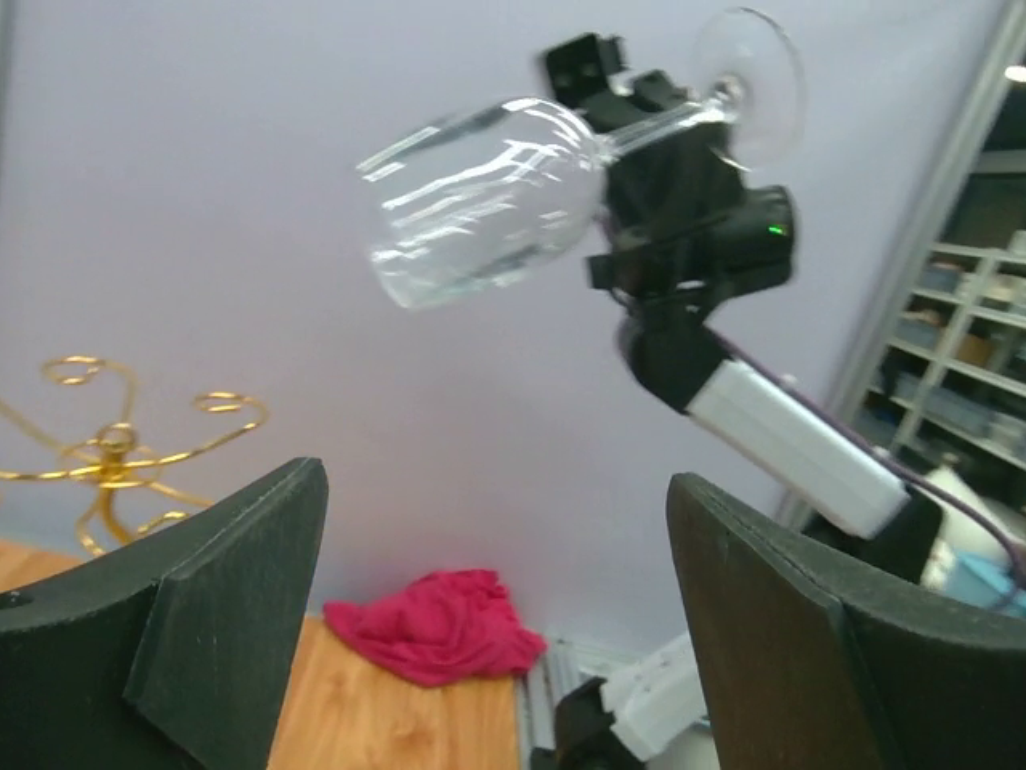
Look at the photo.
Suppose two grippers wait at opposite side edges of the image. Which one, right or left, has the shorter reach to the rack near [991, 260]?
Right.
Dragging the rack near [991, 260] to the right in the image: toward the centre or away from the centre?
Away from the centre.
